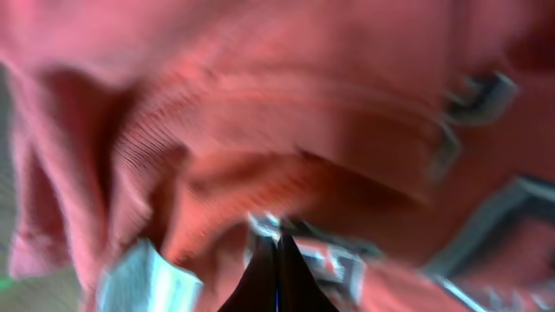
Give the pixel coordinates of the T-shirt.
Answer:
(260, 104)

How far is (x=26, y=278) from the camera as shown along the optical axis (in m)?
0.25

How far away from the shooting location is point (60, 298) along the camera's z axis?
0.24 metres

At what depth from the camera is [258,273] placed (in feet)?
0.22
